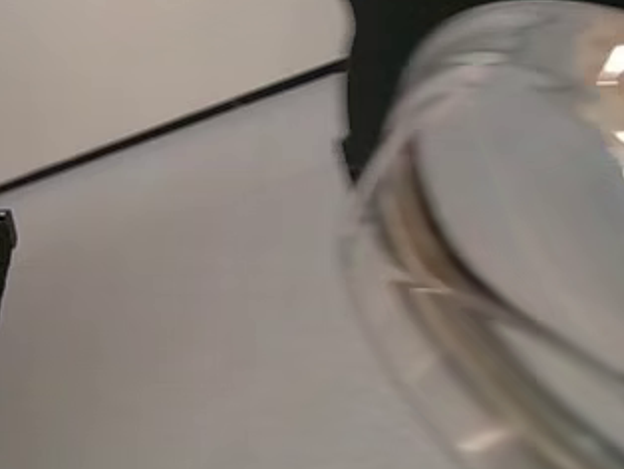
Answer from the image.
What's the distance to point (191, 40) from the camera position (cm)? 184.8 cm
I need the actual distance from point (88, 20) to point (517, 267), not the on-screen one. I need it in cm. 164.6 cm
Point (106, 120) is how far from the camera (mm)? 1972 mm
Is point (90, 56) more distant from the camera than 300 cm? no
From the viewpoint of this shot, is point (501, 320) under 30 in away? yes
